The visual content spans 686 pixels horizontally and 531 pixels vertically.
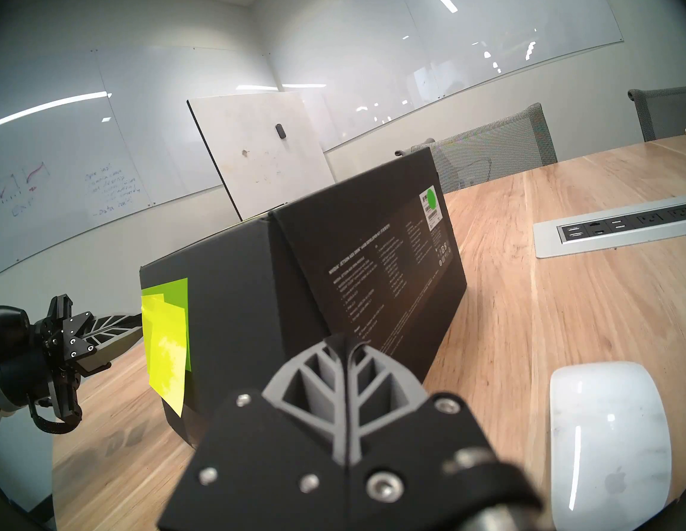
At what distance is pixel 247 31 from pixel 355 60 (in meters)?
1.23

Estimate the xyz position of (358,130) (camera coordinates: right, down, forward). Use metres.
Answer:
(0.151, -1.311, 2.738)

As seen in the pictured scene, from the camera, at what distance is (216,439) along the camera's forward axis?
63 mm

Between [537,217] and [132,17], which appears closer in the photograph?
[537,217]

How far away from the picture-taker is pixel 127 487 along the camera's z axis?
0.20 metres

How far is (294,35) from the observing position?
2.59 meters

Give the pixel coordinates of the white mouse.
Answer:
(610, 449)

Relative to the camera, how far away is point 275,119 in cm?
243.5

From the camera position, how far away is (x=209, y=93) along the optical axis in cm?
222.0

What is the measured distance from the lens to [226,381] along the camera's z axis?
15.5 cm

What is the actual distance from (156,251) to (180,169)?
627mm

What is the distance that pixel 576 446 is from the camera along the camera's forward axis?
0.11 metres

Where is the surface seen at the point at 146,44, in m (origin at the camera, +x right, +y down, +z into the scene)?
(-1.493, -1.674, 1.802)

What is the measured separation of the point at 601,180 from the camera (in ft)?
1.47

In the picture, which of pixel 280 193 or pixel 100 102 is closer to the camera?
pixel 100 102

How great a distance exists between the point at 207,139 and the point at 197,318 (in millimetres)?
2151

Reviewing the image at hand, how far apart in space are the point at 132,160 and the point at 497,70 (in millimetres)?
2706
